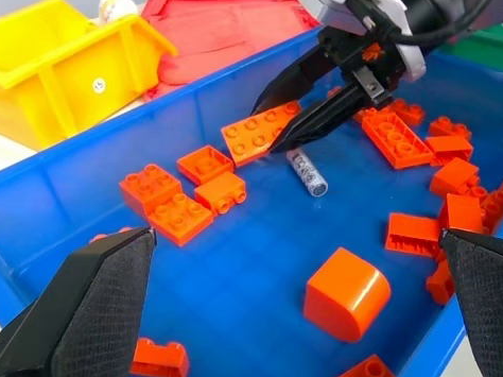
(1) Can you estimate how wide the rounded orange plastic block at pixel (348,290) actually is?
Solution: 3.6 centimetres
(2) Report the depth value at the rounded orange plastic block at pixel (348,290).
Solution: 20.1 centimetres
